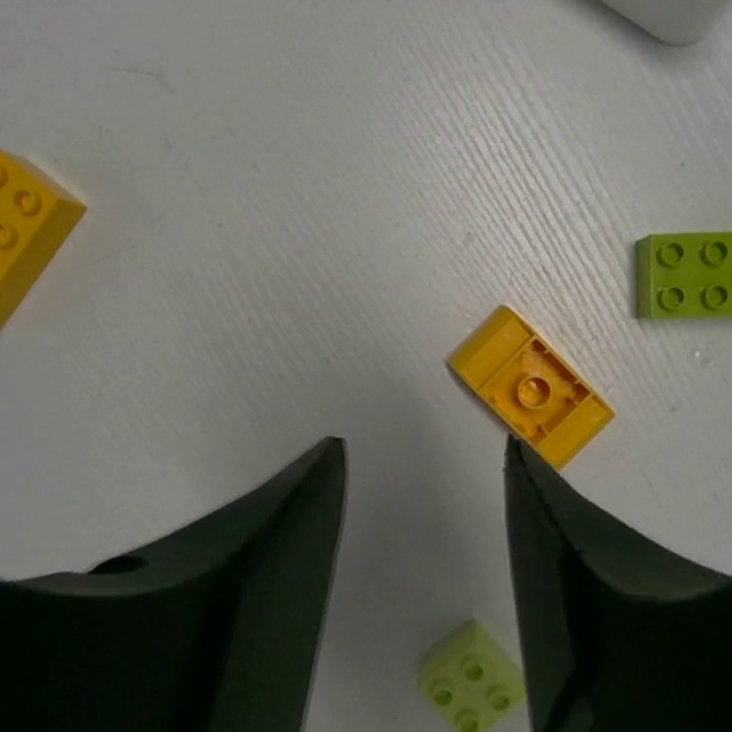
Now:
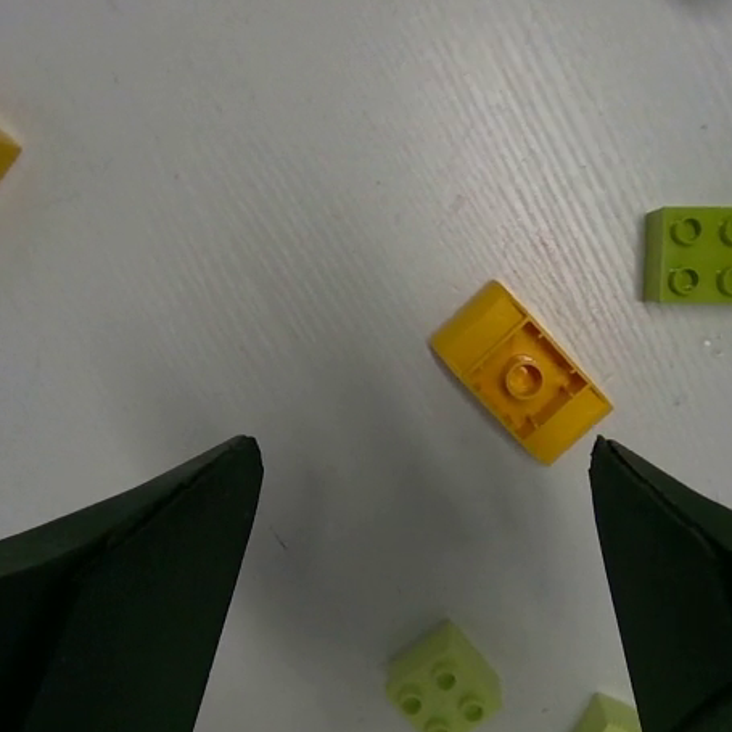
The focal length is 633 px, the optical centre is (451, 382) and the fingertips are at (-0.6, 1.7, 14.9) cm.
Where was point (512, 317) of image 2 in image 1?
[520, 337]
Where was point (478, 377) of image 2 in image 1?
[492, 391]
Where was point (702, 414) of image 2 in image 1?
[697, 418]
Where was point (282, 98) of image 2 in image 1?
[312, 155]
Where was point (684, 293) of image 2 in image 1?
[672, 309]
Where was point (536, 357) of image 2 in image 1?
[543, 371]
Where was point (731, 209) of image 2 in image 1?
[709, 234]
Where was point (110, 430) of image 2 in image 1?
[162, 451]
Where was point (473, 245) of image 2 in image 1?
[483, 275]
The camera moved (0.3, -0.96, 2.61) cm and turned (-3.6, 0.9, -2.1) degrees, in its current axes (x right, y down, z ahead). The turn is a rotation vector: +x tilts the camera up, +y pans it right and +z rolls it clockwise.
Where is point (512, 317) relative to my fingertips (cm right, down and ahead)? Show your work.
In image 1: (520, 337)
Lens distortion: small
Without the rotation = (520, 337) rotated by (3.6, -0.9, 2.1) degrees = (513, 299)
Disparity in y = 299 − 317 = -18 px
Pixels from centre = 299 − 382 = -83 px
Depth = (focal length × move down − pixels from centre × move ahead) ÷ disparity = (633 × (-0.96) − (-83) × 2.61) ÷ (-18) = (-607.68 − (-216.63)) ÷ (-18) = -391.05 ÷ (-18) = 21.7 cm
Right of the camera = (x − centre x) × depth ÷ focal length = (512 − 451) × 21.7 ÷ 633 = 2.1 cm
Down from the camera = (y − centre y) × depth ÷ focal length = (317 − 382) × 21.7 ÷ 633 = -2.2 cm
Offset = (right, down, depth) − fingertips = (2.1, -2.2, 21.7) − (-0.6, 1.7, 14.9) = (2.7, -3.9, 6.8) cm
Is that point where the fingertips would close? no
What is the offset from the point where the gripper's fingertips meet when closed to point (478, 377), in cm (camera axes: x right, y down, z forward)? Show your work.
In image 1: (492, 391)
Lens distortion: small
Without the rotation = (492, 391) rotated by (3.6, -0.9, 2.1) degrees = (482, 353)
Disparity in y = 353 − 377 = -24 px
Pixels from centre = 353 − 382 = -29 px
Depth = (focal length × move down − pixels from centre × move ahead) ÷ disparity = (633 × (-0.96) − (-29) × 2.61) ÷ (-24) = (-607.68 − (-75.69)) ÷ (-24) = -531.99 ÷ (-24) = 22.2 cm
Right of the camera = (x − centre x) × depth ÷ focal length = (478 − 451) × 22.2 ÷ 633 = 0.9 cm
Down from the camera = (y − centre y) × depth ÷ focal length = (377 − 382) × 22.2 ÷ 633 = -0.2 cm
Offset = (right, down, depth) − fingertips = (0.9, -0.2, 22.2) − (-0.6, 1.7, 14.9) = (1.5, -1.9, 7.3) cm
Is that point where the fingertips would close? no
